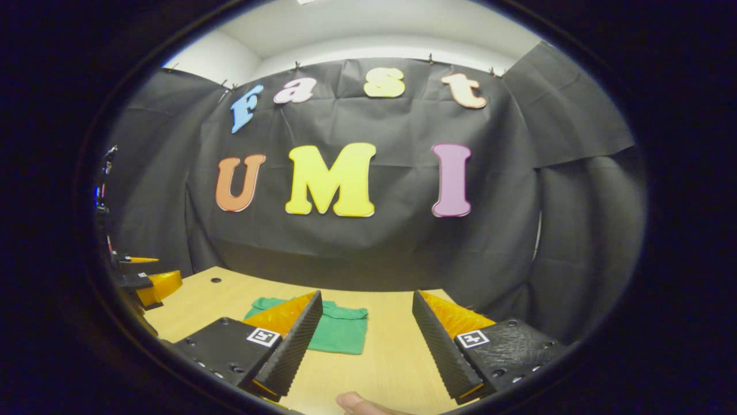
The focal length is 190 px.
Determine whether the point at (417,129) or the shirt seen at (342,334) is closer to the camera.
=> The shirt seen at (342,334) is nearer.
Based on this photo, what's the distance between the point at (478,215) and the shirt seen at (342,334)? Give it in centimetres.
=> Around 65.8 centimetres.
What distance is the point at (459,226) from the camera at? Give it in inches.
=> It's roughly 25.4 inches from the lens.
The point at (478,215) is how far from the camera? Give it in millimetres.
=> 639 millimetres.
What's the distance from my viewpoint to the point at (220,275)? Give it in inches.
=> The depth is 23.7 inches.
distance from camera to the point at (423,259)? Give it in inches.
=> Its depth is about 26.3 inches.
